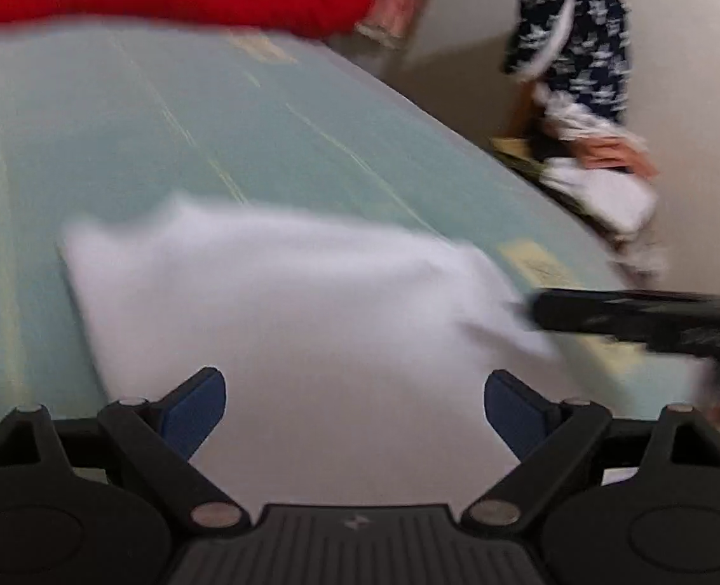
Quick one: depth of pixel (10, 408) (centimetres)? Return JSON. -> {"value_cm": 13.9}
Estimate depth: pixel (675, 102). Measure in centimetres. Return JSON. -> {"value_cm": 107.8}
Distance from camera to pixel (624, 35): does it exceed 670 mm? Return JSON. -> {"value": true}
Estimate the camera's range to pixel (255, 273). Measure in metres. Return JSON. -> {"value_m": 0.228}
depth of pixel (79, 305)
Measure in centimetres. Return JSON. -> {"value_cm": 17.7}
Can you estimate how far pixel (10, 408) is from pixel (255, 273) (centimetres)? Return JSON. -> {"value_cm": 13.2}
